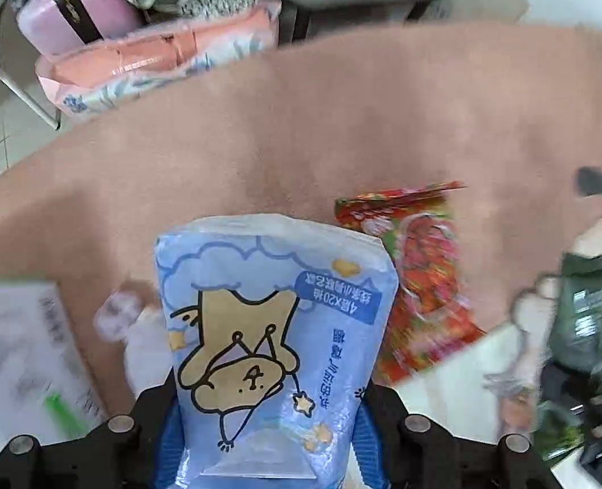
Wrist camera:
Q1. The surface at [212, 28] and the surface at [319, 86]: which one is nearer to the camera?
A1. the surface at [319, 86]

Q2. Give the depth of the surface at [174, 386] relative to the camera.
A2. 3.6 in

Q3. Which is the far one, the surface at [527, 185] or the surface at [216, 467]?
A3. the surface at [527, 185]

Q4. Depth of the surface at [256, 86] from the viewer?
A4. 8.2 in

Q5. So how far away from us is the surface at [361, 122] in this picture?
A5. 8.5 in

